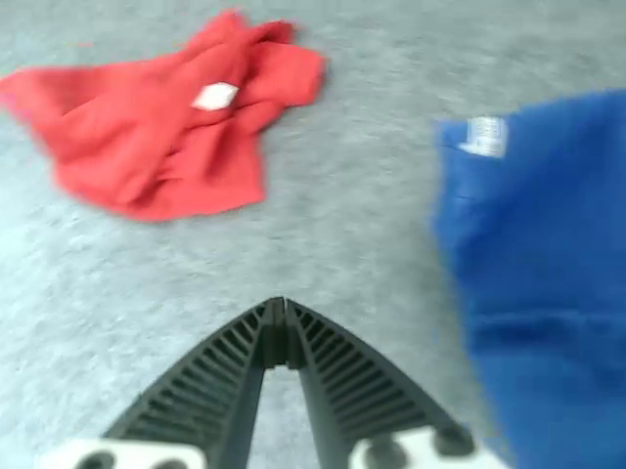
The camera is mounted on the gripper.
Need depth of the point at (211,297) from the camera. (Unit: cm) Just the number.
25.9
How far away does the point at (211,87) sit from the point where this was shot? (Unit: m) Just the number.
0.248
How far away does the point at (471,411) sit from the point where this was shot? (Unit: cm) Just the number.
20.3
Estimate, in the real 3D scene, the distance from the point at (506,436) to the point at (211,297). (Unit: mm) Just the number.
166
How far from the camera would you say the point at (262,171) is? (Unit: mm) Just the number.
270
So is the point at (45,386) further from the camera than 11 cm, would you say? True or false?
true
